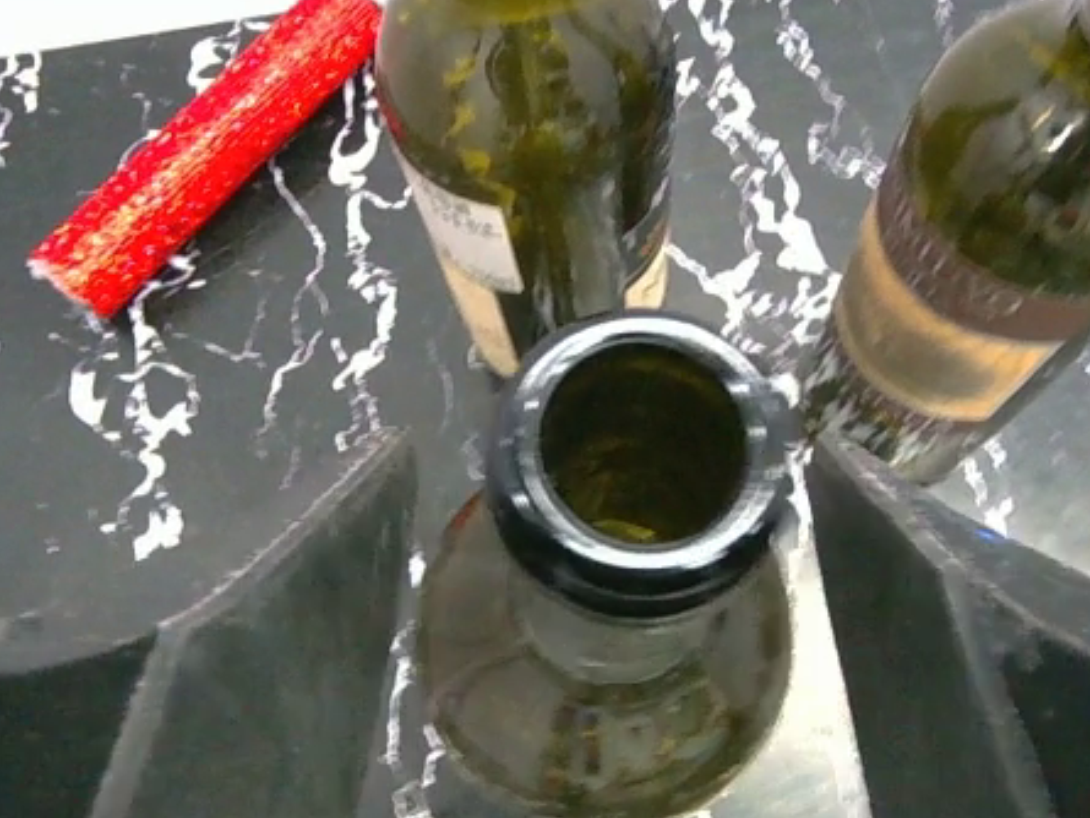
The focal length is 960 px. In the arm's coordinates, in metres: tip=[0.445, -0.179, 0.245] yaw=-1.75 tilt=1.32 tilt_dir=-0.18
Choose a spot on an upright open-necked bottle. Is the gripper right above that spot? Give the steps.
Upright open-necked bottle: pixel (606, 701)
Where the gripper would land: (622, 657)
Error right in the picture ≈ -0.001 m
Error up in the picture ≈ -0.034 m
Picture right, in the arm's axes = (cos(yaw), sin(yaw)) = (cos(-1.75), sin(-1.75)) = (-0.178, -0.984)
Picture up, in the arm's axes = (-sin(yaw), cos(yaw)) = (0.984, -0.178)
Move = error right × picture right + error up × picture up = -0.001 × (-0.178, -0.984) + (-0.034) × (0.984, -0.178) = (-0.033, 0.007) m
Target = tip + move = (0.445, -0.179) + (-0.033, 0.007) = (0.412, -0.172) m
Distance to move = √((-0.033)² + 0.007²) = 0.034 m
Lined up (within 0.02 m)? 0.034 ≥ 0.02, so no
